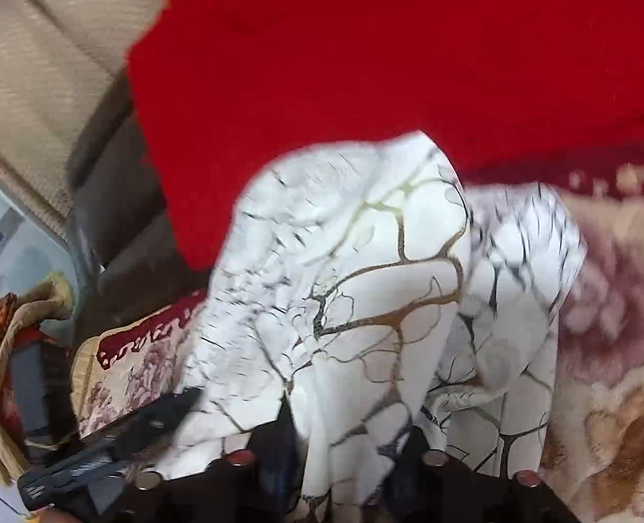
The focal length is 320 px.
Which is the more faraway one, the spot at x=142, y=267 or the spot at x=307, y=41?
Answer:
the spot at x=142, y=267
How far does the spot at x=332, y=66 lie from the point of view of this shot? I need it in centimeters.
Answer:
34.3 centimetres
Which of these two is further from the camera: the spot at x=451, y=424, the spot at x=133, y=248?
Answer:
the spot at x=133, y=248
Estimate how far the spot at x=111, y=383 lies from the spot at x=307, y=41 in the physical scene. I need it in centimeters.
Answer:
60.7 centimetres
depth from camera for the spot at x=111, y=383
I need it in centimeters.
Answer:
43.4 centimetres
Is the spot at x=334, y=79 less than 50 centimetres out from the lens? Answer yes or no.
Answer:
yes
